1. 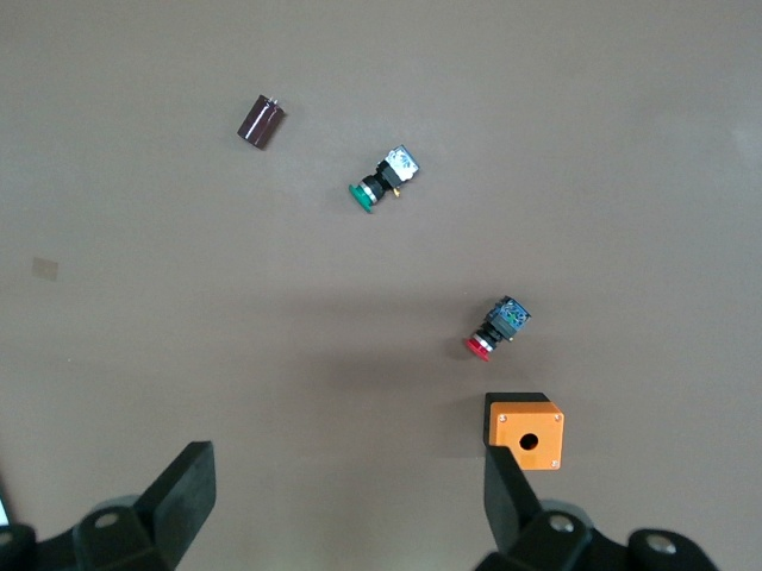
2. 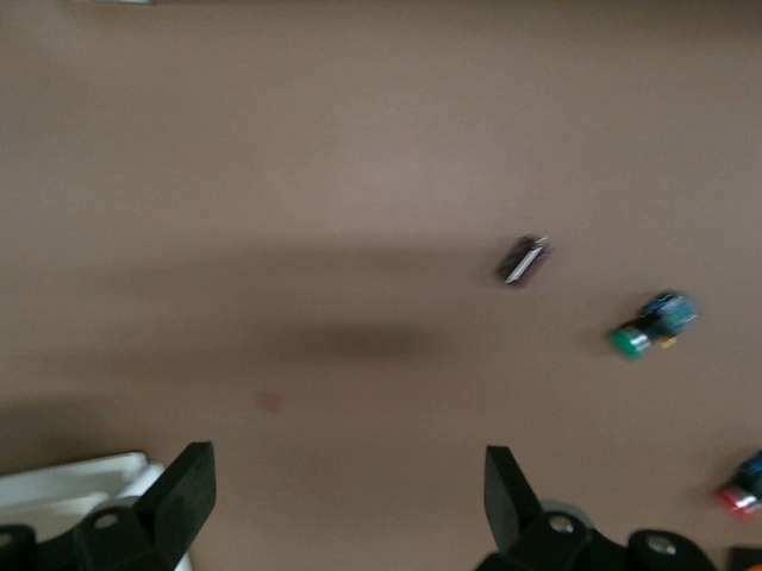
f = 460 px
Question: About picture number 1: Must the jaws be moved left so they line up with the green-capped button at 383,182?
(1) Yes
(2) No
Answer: 2

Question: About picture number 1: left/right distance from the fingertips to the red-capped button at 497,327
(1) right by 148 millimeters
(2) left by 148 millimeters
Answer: 1

